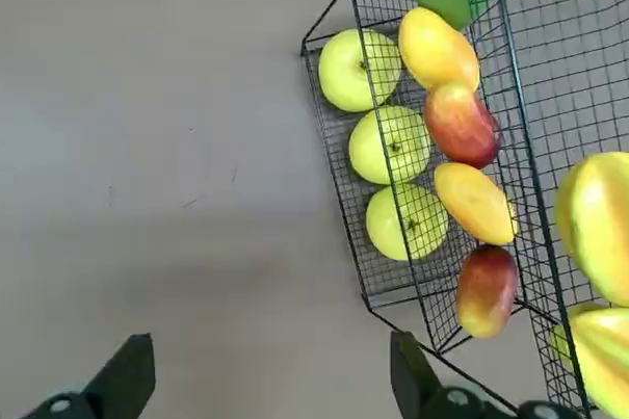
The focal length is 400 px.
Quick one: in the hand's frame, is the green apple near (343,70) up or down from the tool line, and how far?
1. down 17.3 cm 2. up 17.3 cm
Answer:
2
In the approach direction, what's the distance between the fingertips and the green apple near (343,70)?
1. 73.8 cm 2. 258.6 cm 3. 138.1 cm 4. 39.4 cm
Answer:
4
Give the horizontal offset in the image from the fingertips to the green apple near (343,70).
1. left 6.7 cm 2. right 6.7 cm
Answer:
2
